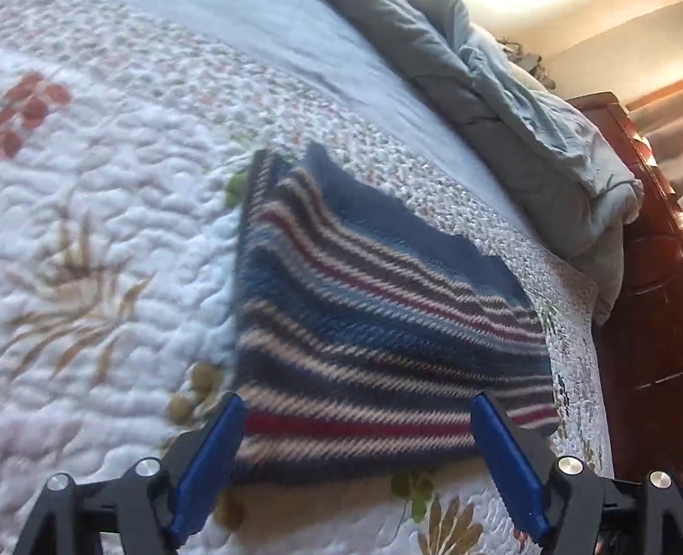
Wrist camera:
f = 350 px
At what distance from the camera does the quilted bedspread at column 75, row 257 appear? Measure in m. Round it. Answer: 0.15 meters
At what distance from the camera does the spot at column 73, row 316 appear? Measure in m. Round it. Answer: 0.14 meters
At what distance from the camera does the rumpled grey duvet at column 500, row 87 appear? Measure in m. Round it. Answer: 0.65 meters
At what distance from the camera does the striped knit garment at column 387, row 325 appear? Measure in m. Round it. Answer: 0.24 meters
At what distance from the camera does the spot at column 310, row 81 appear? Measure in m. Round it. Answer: 0.42 meters
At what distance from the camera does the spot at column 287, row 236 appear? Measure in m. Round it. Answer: 0.21 meters
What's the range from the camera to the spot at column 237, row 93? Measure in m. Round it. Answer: 0.31 meters
